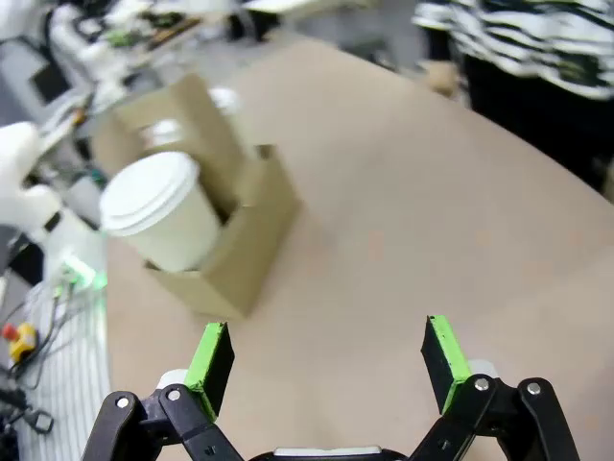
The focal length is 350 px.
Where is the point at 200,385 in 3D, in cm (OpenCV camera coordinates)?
(-3.7, 5.2, 11.2)

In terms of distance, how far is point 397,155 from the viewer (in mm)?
442

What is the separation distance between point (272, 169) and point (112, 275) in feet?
1.052

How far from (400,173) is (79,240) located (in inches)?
27.66

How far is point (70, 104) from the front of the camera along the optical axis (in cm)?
225.9

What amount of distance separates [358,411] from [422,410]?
0.176ft

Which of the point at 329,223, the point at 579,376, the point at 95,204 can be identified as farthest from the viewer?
the point at 95,204

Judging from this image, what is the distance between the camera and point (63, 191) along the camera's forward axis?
1875mm

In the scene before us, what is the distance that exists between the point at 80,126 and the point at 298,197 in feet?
6.717

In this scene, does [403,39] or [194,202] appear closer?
[194,202]

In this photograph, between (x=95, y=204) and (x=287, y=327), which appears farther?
(x=95, y=204)

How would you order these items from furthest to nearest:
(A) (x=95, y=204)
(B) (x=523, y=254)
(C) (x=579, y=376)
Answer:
(A) (x=95, y=204) → (B) (x=523, y=254) → (C) (x=579, y=376)

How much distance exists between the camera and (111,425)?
0.278 ft

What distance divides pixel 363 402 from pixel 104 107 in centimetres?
217.0

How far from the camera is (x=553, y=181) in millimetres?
330

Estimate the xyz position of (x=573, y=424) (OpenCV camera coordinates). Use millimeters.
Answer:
(211, 147, 189)

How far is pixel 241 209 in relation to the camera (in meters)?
0.345

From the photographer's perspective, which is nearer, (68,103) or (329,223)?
(329,223)

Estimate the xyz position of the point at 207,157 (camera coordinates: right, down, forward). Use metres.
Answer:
(-0.092, -0.074, 0.308)

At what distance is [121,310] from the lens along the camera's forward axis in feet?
1.428

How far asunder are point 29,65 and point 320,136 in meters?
5.630

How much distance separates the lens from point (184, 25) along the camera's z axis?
171.3 cm

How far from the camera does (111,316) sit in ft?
1.430
